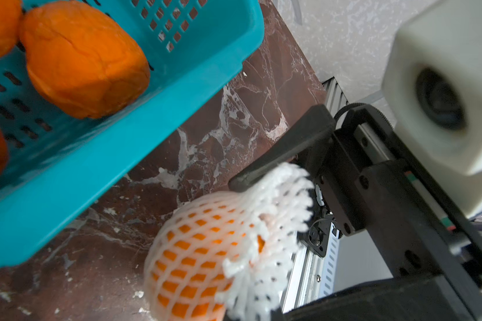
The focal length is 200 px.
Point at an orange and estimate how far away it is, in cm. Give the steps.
Position in the image: (88, 66)
Edges: (42, 96), (115, 22)
Size in pixels = √((115 - 42)² + (96 - 22)²) = 104 px
Physical size ≈ 6.0 cm
Distance from the camera = focal length × physical size / size in pixels = 200 × 6.0 / 104 = 11.5 cm
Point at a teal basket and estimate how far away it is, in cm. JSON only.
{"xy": [196, 37], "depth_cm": 17.2}
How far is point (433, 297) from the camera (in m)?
0.08
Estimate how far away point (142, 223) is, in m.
0.17
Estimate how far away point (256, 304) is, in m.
0.07
